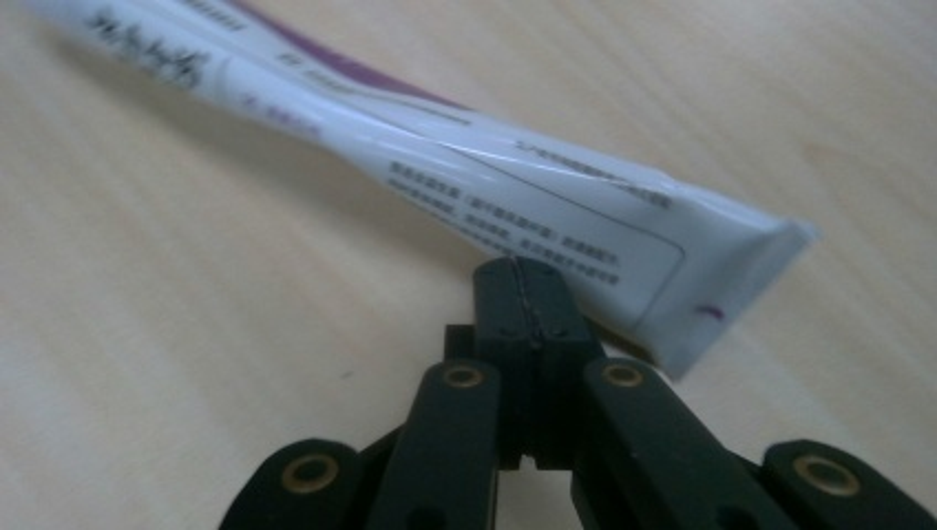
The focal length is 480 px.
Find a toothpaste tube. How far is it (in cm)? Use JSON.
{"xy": [668, 252], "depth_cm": 9.0}
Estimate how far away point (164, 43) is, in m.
0.120
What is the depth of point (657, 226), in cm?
8.9
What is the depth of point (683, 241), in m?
0.088
